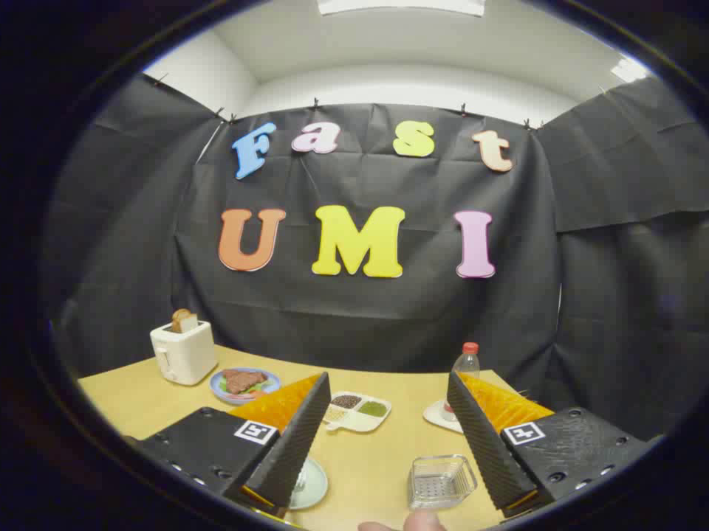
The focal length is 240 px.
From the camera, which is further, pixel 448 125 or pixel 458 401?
pixel 448 125

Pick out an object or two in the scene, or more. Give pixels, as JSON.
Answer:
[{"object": "plate", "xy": [309, 484]}, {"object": "wire holder", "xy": [441, 481]}]

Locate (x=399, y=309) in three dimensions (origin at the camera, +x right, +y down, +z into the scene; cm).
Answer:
(16.1, 18.6, 85.2)

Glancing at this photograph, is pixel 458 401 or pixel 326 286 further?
pixel 326 286

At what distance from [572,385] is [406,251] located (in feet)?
3.15

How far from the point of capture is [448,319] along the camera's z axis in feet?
2.72

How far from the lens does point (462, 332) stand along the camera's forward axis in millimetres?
819

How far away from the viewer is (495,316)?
807mm

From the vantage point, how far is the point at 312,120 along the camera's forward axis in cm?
101.0

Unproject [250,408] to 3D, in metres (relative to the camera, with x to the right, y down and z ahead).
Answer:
(-0.055, 0.077, 0.086)

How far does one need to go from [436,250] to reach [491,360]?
574mm

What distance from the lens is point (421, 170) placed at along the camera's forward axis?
0.92 metres

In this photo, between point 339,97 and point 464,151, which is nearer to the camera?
point 464,151

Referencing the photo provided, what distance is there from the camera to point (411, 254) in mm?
879

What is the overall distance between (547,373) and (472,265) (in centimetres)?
68.8

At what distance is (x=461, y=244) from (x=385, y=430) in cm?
77.9

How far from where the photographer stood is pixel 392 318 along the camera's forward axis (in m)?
0.85

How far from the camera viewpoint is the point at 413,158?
0.93m
